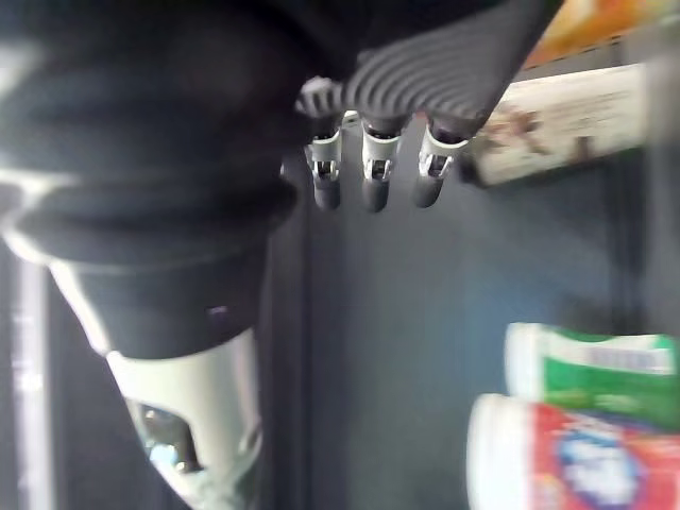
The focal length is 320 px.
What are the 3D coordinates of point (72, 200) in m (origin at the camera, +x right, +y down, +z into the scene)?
(-0.040, -0.010, 0.050)

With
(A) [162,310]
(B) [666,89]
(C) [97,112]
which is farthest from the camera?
(B) [666,89]

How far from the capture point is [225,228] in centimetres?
5.9

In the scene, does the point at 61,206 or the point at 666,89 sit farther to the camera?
the point at 666,89

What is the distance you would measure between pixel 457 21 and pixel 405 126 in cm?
7.6

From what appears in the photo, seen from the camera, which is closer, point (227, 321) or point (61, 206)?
point (61, 206)

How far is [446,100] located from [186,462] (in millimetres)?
107

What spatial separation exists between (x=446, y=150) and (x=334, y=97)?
0.07 meters

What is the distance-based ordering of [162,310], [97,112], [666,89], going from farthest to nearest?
[666,89]
[162,310]
[97,112]

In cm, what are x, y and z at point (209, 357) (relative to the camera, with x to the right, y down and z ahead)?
(-2.7, 2.0, 7.2)

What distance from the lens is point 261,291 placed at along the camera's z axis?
0.247ft

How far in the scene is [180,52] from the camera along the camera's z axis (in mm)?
40

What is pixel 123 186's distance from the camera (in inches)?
1.92

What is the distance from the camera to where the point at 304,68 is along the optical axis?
5.3cm

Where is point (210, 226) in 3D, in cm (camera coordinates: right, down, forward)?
(-2.1, -0.7, 5.7)

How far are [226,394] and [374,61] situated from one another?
7.8 cm

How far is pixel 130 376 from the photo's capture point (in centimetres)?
7.3

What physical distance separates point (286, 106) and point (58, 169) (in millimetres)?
35

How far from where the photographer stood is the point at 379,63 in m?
0.06

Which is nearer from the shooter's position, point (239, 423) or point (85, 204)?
point (85, 204)

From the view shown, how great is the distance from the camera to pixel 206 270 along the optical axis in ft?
0.20

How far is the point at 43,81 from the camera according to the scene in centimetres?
3.9
